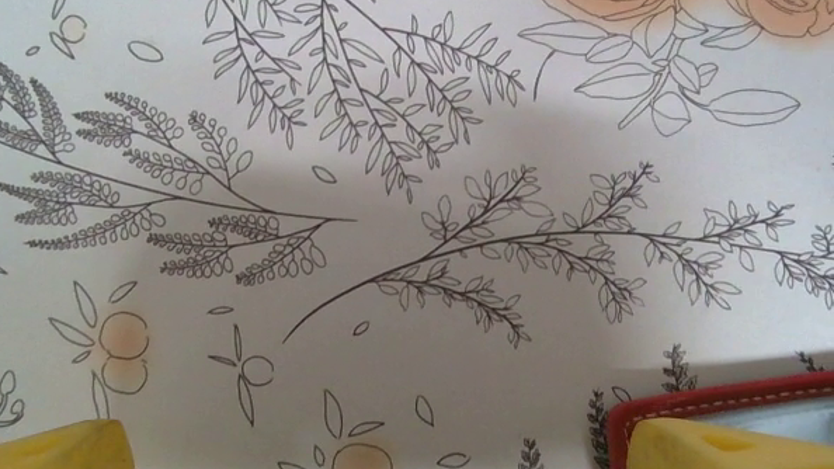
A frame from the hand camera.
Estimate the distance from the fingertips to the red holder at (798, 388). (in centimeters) 8.9 cm
